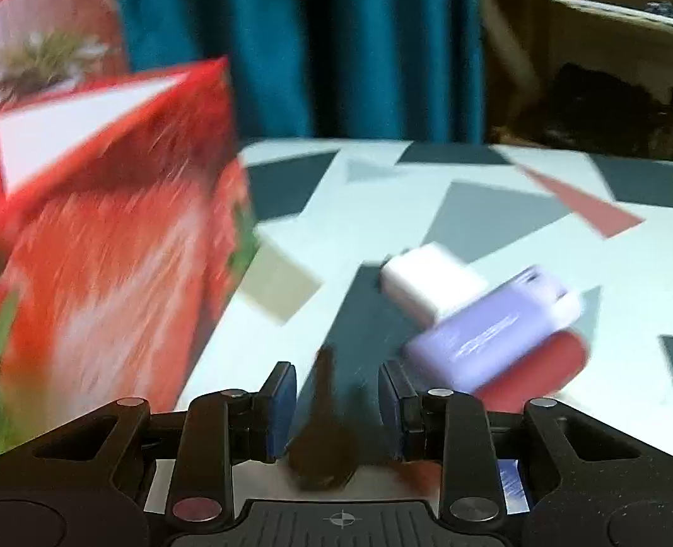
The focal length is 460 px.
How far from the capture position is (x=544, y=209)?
33.7 cm

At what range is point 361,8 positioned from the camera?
45.0 centimetres

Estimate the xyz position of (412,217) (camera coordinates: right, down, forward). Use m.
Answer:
(0.056, -0.040, 0.342)

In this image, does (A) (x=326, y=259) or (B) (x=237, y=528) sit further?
(A) (x=326, y=259)

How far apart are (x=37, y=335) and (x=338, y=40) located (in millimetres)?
461

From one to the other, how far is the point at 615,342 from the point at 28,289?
10.33 inches

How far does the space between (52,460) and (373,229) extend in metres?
0.290

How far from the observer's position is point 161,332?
20.2 centimetres

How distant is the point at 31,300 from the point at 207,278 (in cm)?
12.7

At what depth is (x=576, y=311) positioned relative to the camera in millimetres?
218

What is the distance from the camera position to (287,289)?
28.8cm

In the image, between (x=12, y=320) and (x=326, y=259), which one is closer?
(x=12, y=320)

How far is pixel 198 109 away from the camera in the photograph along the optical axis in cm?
22.6

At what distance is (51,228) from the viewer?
0.431 feet

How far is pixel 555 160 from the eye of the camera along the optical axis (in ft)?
1.349

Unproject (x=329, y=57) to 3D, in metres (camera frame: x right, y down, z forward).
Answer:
(-0.008, -0.246, 0.499)

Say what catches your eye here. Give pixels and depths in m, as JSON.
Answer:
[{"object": "white block", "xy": [432, 283], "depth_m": 0.242}, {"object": "table", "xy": [485, 211], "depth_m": 0.340}]

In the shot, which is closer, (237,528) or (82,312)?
(237,528)
